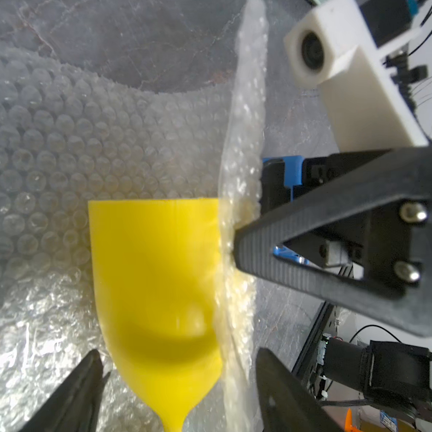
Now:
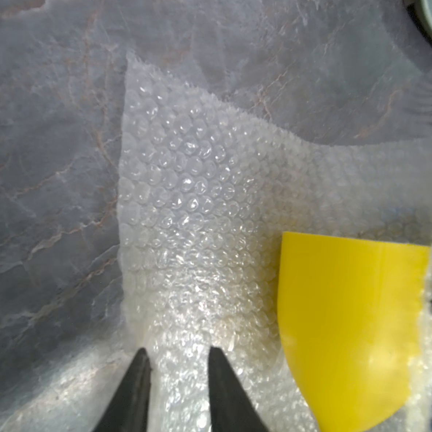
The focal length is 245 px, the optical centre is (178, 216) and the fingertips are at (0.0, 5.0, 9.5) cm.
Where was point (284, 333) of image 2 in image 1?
[102, 320]
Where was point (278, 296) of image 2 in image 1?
[94, 281]
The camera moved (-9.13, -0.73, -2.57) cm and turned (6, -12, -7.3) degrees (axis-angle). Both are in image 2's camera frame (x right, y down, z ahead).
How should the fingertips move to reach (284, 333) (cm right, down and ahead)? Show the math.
In image 1: (102, 320)
Lens distortion: small
With the camera's turn undone = (102, 320) rotated by (-6, 12, 7.3) degrees = (139, 338)
Disparity in x = 139 - 284 = -145 px
Pixels from centre = 139 - 178 = -39 px
Depth = (focal length · move right - pixels from centre · move ahead) / disparity = (245 · (-9.13) - (-39) · (-2.57)) / (-145) = (-2236.85 - 100.23) / (-145) = -2337.08 / (-145) = 16.1 cm
Right of the camera ≈ 7.0 cm
Down from the camera ≈ 7.2 cm
From the fingertips = (right, down, depth) - fingertips = (7.0, 7.2, 16.1) - (0.0, 5.0, 9.5) = (7.0, 2.2, 6.6) cm
Would the fingertips close on that exact spot? no
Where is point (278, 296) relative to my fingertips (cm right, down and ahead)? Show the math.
In image 1: (94, 281)
Lens distortion: small
With the camera's turn undone = (94, 281) rotated by (-6, 12, 7.3) degrees = (138, 297)
Disparity in x = 138 - 278 = -140 px
Pixels from centre = 138 - 178 = -40 px
Depth = (focal length · move right - pixels from centre · move ahead) / disparity = (245 · (-9.13) - (-40) · (-2.57)) / (-140) = (-2236.85 - 102.8) / (-140) = -2339.65 / (-140) = 16.7 cm
Right of the camera ≈ 6.8 cm
Down from the camera ≈ 5.1 cm
From the fingertips = (right, down, depth) - fingertips = (6.8, 5.1, 16.7) - (0.0, 5.0, 9.5) = (6.8, 0.1, 7.2) cm
Would the fingertips close on that exact spot? no
